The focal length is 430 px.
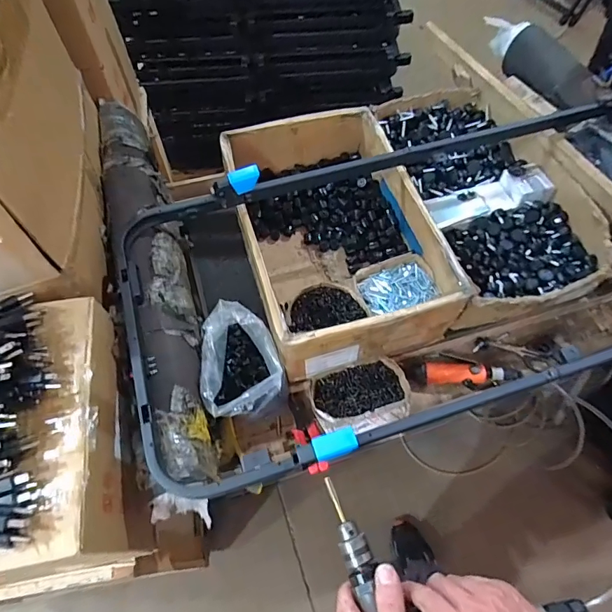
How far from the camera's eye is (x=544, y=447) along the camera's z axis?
140.5 centimetres

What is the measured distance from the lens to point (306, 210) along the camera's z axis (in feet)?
3.269

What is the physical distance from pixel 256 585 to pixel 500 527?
30.61 inches

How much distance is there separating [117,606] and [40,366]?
98.0cm

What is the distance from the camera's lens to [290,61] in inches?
60.34

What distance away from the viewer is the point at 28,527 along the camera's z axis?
1.597 feet

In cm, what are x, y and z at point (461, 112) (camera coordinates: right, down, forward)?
(39.7, -49.5, 110.4)

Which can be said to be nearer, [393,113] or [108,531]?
[108,531]

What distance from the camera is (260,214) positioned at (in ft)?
3.237

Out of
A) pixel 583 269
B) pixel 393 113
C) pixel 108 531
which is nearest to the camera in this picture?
pixel 108 531

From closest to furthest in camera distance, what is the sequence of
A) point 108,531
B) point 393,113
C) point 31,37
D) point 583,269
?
1. point 108,531
2. point 31,37
3. point 583,269
4. point 393,113

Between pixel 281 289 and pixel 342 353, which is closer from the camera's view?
pixel 342 353

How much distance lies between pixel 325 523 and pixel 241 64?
1.535 metres

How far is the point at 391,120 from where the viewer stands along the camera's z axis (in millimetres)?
1070

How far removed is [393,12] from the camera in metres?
1.426

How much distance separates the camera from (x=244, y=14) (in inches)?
54.78

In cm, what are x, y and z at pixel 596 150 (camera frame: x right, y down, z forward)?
(61.2, -32.8, 91.0)

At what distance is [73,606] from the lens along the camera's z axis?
1.187 metres

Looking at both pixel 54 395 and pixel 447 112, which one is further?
pixel 447 112

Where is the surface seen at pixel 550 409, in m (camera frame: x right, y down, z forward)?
(0.812, 0.346, 1.437)

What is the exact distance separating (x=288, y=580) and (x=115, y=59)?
1470 millimetres

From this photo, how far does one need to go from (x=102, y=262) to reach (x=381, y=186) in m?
0.616

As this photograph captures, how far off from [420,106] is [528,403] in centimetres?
102.3
